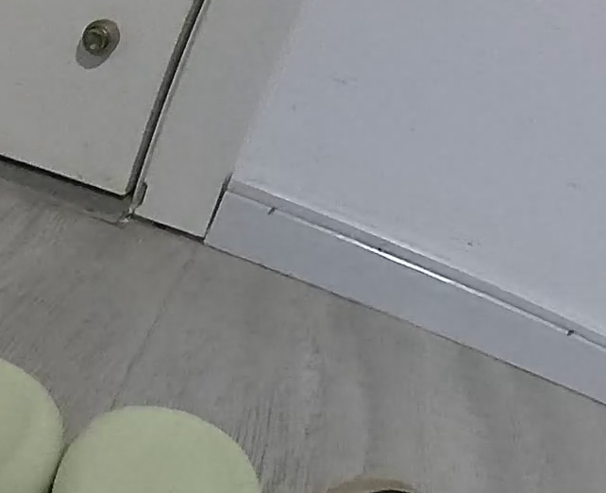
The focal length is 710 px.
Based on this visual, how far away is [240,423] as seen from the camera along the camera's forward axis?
0.394 metres

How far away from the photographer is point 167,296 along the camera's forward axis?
1.595ft

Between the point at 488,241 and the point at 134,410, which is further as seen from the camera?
the point at 488,241

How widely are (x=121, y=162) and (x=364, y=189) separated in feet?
0.646

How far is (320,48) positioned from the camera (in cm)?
52.4

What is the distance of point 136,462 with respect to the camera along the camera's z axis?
29.5 centimetres

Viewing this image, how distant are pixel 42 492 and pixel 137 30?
36.1 cm

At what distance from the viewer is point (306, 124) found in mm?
548

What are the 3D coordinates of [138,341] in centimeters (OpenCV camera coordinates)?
(-10.3, 5.5, 42.8)

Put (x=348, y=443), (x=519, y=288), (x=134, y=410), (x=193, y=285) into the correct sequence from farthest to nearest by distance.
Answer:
(x=519, y=288) → (x=193, y=285) → (x=348, y=443) → (x=134, y=410)

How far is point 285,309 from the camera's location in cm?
52.9

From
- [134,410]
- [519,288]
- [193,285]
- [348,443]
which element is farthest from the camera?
[519,288]

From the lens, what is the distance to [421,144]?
0.548m

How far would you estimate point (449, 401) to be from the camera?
1.663ft

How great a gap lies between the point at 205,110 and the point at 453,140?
0.193 meters

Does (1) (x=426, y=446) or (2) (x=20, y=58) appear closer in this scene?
(1) (x=426, y=446)

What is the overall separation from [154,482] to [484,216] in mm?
374

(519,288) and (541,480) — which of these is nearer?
(541,480)

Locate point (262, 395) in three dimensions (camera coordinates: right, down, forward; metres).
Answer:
(-0.025, 0.091, 0.426)

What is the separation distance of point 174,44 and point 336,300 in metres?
0.244

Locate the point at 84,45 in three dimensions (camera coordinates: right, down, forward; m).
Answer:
(-0.172, -0.163, 0.521)

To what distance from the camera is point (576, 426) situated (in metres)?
0.552

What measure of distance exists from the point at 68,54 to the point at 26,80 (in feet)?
0.139
